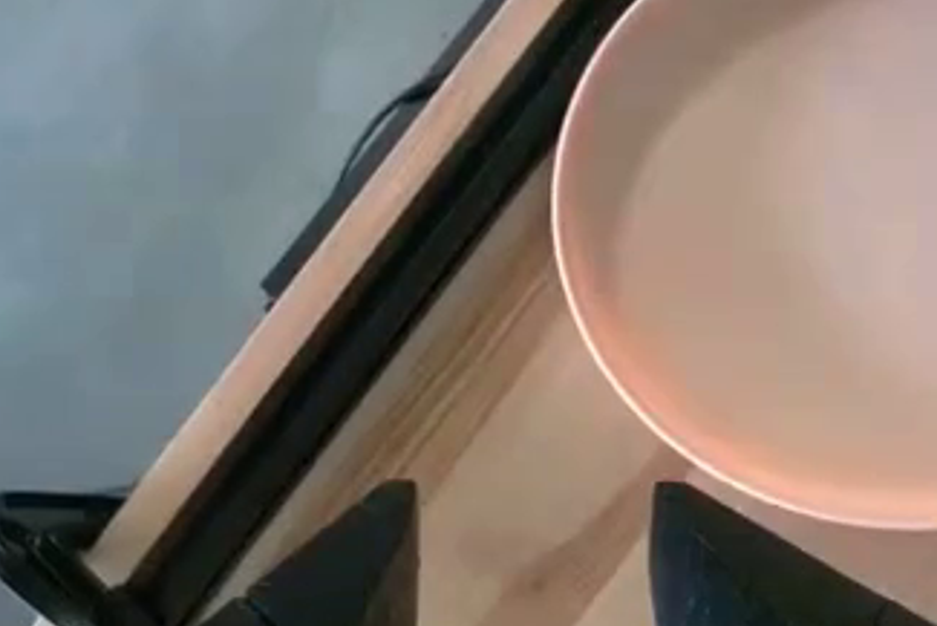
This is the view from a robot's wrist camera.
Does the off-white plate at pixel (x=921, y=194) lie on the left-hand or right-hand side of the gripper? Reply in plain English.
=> To line up with the off-white plate at pixel (x=921, y=194), the gripper must shift right.
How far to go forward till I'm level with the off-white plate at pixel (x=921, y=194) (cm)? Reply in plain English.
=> Along where the gripper points, the separation between its tips and the off-white plate at pixel (x=921, y=194) is 17.9 cm.
